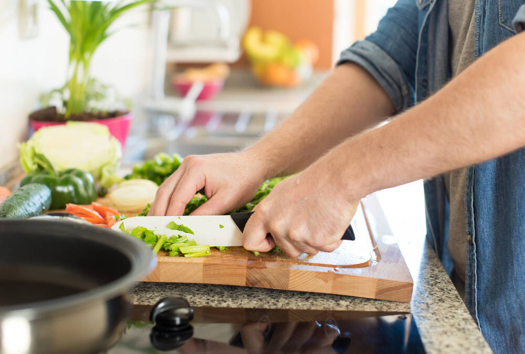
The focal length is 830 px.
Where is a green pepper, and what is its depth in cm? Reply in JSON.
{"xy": [63, 184], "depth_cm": 123.3}
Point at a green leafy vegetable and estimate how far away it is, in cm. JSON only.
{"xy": [75, 150], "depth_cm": 134.7}
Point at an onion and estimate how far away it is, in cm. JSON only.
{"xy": [133, 195], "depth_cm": 123.8}
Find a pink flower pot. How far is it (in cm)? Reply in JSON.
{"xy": [111, 124], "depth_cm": 149.0}
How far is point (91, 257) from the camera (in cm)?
86.0
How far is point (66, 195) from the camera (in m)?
1.23
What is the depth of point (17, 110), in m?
1.44
